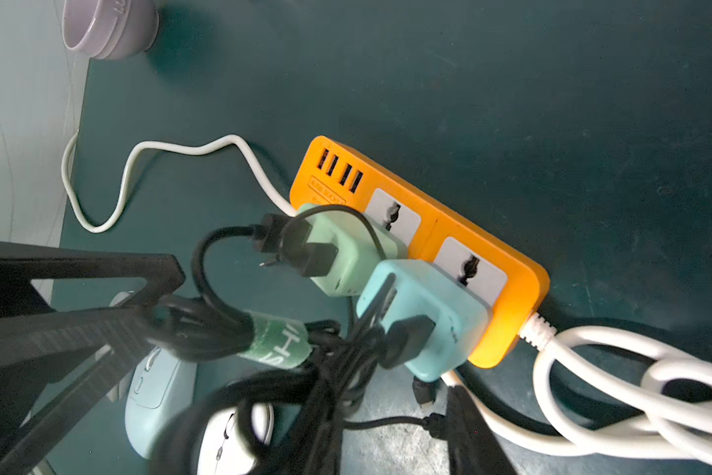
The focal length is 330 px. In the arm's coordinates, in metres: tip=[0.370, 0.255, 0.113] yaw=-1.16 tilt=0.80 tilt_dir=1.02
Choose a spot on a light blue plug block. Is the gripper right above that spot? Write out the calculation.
Light blue plug block: at (457, 310)
Spot straight below the gripper: (436, 377)
Offset right in the picture ≈ 0.006 m
Offset up in the picture ≈ 0.023 m
Picture right, in the arm's axes = (cos(yaw), sin(yaw)) = (cos(-1.16), sin(-1.16)) = (0.399, -0.917)
Picture up, in the arm's axes = (-sin(yaw), cos(yaw)) = (0.917, 0.399)
Move = offset right × picture right + offset up × picture up = 0.006 × (0.399, -0.917) + 0.023 × (0.917, 0.399) = (0.023, 0.004) m
New position = tip + move = (0.370, 0.255) + (0.023, 0.004) = (0.393, 0.259) m
Distance to move = √(0.023² + 0.004²) = 0.023 m
Lined up (within 0.02 m)? 0.023 ≥ 0.02, so no
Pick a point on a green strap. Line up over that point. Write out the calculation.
Green strap: at (277, 339)
Spot straight below the gripper: (436, 377)
Offset right in the picture ≈ -0.044 m
Offset up in the picture ≈ 0.015 m
Picture right, in the arm's axes = (cos(yaw), sin(yaw)) = (cos(-1.16), sin(-1.16)) = (0.399, -0.917)
Picture up, in the arm's axes = (-sin(yaw), cos(yaw)) = (0.917, 0.399)
Move = offset right × picture right + offset up × picture up = -0.044 × (0.399, -0.917) + 0.015 × (0.917, 0.399) = (-0.004, 0.046) m
New position = tip + move = (0.370, 0.255) + (-0.004, 0.046) = (0.366, 0.301) m
Distance to move = √((-0.004)² + 0.046²) = 0.046 m
Lined up already (within 0.02 m)? 0.046 ≥ 0.02, so no
